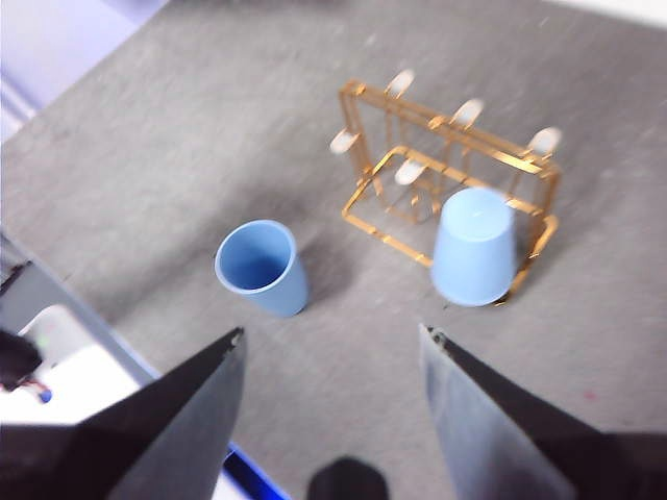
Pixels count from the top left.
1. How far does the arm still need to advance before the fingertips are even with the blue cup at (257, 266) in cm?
38.6
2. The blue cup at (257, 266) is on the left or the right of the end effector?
left
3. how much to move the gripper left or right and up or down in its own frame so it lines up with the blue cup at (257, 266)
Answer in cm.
9.7 to the left, 14.4 down
